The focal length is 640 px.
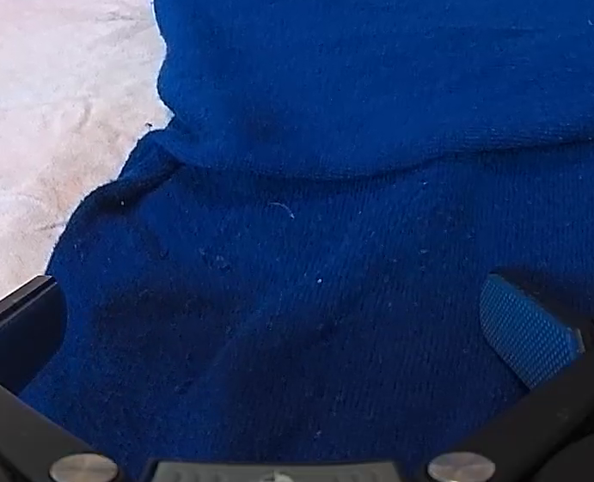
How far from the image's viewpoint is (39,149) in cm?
22.8

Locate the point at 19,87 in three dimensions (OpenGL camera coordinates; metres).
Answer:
(-0.127, 0.067, -0.267)

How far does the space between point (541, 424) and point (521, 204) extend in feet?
0.316

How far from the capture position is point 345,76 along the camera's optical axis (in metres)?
0.203

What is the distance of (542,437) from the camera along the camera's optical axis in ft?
0.229

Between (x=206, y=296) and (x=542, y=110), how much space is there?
4.27 inches

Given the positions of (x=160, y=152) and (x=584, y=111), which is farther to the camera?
(x=160, y=152)

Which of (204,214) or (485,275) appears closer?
(485,275)

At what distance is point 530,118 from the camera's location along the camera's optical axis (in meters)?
0.174

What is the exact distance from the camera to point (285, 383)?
0.134m

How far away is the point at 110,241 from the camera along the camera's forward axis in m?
0.178

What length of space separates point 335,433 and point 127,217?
9.4cm

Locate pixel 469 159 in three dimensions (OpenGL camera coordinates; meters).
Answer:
(0.048, 0.022, -0.173)

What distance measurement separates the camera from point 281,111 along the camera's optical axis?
0.196 m

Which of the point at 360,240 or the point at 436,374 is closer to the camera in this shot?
the point at 436,374

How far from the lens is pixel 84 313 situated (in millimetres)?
161

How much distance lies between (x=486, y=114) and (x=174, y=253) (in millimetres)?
97
